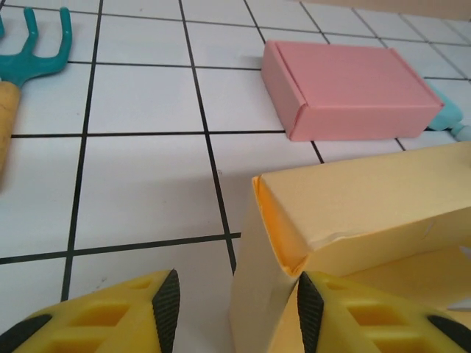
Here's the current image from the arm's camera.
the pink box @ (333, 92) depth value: 25.9 cm
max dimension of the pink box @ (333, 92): 16.3 cm
